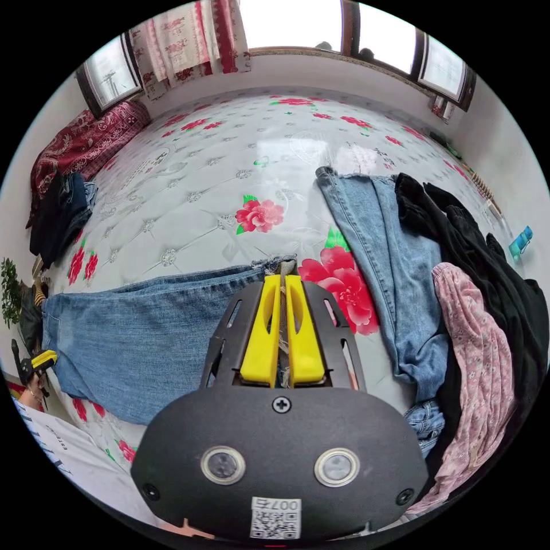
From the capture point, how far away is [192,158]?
1.162 feet

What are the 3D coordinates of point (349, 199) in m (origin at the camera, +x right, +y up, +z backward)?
(0.143, 0.159, -0.271)

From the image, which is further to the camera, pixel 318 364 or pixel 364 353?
pixel 364 353

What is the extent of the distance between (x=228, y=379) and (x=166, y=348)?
0.655ft

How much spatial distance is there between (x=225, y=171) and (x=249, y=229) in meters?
0.197

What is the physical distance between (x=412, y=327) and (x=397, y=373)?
72 millimetres

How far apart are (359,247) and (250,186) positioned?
0.774ft

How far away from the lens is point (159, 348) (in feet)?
0.621

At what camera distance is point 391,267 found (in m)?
0.224

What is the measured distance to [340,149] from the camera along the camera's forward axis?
345mm

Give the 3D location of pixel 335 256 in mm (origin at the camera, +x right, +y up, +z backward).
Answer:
(91, 37, -235)

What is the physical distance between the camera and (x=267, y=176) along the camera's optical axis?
0.983ft

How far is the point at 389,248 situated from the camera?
0.760 ft

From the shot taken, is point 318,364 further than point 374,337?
No

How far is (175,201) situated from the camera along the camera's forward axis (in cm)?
29.1

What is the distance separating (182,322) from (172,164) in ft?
1.590

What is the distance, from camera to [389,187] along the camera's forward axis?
0.909 feet

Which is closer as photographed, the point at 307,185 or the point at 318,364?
the point at 318,364

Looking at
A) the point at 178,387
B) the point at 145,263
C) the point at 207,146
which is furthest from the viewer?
the point at 207,146

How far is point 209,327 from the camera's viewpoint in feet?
0.654

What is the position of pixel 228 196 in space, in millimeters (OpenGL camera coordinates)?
(-92, 167, -283)

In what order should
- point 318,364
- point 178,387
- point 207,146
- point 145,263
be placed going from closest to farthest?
point 318,364 → point 178,387 → point 145,263 → point 207,146

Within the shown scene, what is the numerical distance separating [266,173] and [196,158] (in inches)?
9.53
